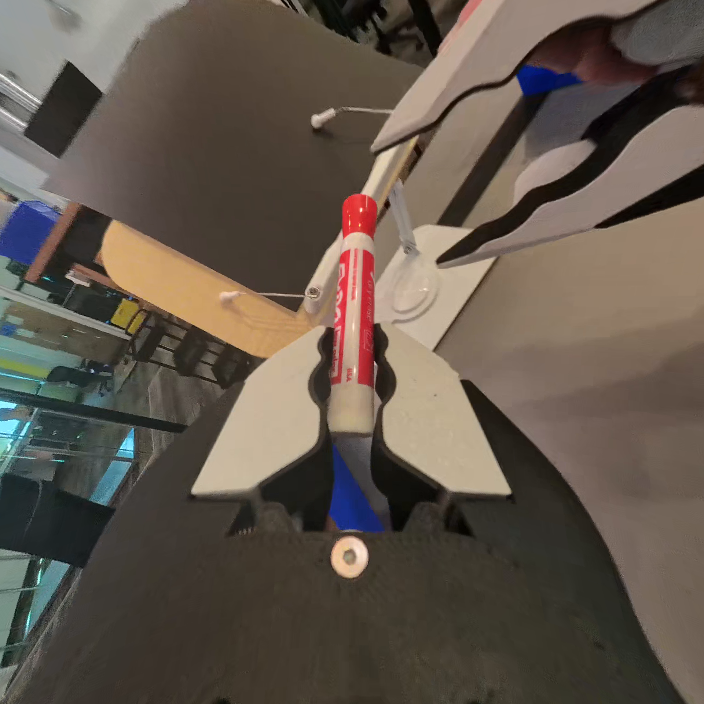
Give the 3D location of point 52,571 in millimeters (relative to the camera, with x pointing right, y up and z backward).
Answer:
(-3529, -2583, -3477)

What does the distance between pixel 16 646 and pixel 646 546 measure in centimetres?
546.6

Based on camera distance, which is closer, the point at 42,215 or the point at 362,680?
the point at 362,680

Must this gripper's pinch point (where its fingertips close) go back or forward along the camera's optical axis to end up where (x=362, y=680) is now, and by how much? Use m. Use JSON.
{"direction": "back", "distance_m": 0.105}

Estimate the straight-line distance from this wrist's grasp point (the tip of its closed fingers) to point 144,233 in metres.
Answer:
0.28

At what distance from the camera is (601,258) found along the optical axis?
28.9cm

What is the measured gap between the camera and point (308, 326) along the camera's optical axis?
287mm

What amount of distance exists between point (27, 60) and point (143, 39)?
13.555ft

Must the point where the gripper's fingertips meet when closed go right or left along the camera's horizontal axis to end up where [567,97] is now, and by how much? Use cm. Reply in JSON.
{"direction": "right", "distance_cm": 28.3}

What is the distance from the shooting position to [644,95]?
4.37 inches

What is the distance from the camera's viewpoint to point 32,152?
9.295ft

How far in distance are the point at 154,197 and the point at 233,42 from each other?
7.57 inches

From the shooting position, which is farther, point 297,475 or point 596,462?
point 596,462

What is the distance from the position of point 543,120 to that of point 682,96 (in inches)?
15.86

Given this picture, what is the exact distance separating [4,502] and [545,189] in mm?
1263

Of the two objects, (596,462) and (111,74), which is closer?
(596,462)

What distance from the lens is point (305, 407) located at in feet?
0.27

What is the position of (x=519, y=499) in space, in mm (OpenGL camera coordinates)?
(35, -31, -61)

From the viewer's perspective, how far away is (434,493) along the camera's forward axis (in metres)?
0.06

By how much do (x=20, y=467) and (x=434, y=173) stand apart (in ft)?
19.46

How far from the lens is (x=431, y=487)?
0.06 metres

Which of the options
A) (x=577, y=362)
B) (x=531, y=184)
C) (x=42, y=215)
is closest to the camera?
(x=531, y=184)

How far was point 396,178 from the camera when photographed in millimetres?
300

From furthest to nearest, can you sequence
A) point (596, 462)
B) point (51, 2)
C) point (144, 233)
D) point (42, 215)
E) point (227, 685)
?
point (51, 2), point (42, 215), point (144, 233), point (596, 462), point (227, 685)

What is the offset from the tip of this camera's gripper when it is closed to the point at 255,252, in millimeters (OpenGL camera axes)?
(-95, 87, -147)

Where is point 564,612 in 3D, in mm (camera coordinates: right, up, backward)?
(31, -38, -43)

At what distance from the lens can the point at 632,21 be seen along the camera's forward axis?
0.330 ft
